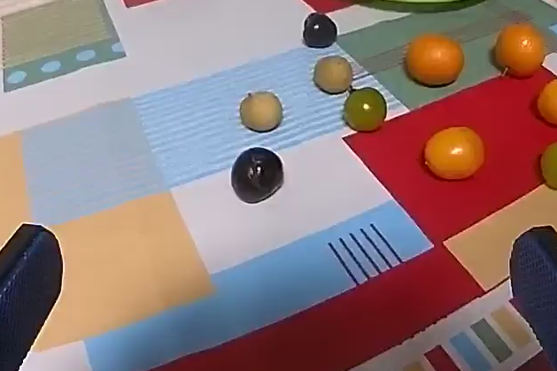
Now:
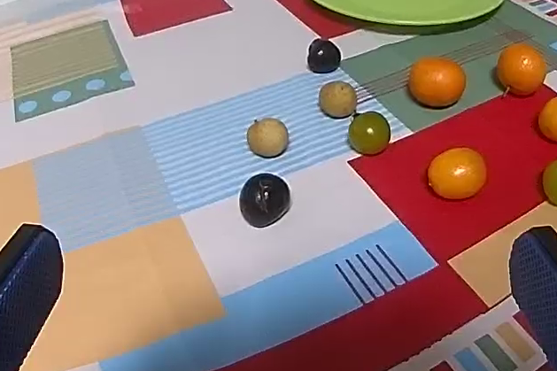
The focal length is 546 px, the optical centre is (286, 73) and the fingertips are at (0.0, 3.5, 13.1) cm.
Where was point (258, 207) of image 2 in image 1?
[250, 182]
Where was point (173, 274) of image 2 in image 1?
[161, 249]
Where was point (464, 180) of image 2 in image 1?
[461, 159]
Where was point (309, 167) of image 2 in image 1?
[303, 143]
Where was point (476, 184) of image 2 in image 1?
[473, 165]
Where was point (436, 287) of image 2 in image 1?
[430, 268]
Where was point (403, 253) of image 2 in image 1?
[398, 233]
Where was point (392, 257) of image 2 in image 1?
[387, 237]
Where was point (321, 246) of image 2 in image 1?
[313, 224]
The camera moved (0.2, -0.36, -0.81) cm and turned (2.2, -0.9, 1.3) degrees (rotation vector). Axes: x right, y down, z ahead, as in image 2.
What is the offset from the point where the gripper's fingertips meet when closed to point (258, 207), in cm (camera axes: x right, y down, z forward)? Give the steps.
Same point in image 1: (250, 182)
Lens distortion: small
Without the rotation = (250, 182) rotated by (-2.2, 0.9, -1.3) degrees = (261, 205)
Disparity in x = 261 - 258 = 3 px, too small to triangulate
Estimated depth ≈ 30.3 cm
Right of the camera ≈ -1.6 cm
Down from the camera ≈ 7.6 cm
Offset = (right, down, depth) - fingertips = (-1.6, 7.6, 30.3) - (0.0, 3.5, 13.1) = (-1.6, 4.1, 17.2) cm
Would the fingertips close on that exact spot? no
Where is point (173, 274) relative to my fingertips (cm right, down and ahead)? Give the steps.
Same point in image 1: (161, 249)
Lens distortion: too large to triangulate
Estimated depth ≈ 28.5 cm
Right of the camera ≈ -6.3 cm
Down from the camera ≈ 11.2 cm
Offset = (right, down, depth) - fingertips = (-6.3, 11.2, 28.5) - (0.0, 3.5, 13.1) = (-6.3, 7.7, 15.4) cm
Would the fingertips close on that exact spot? no
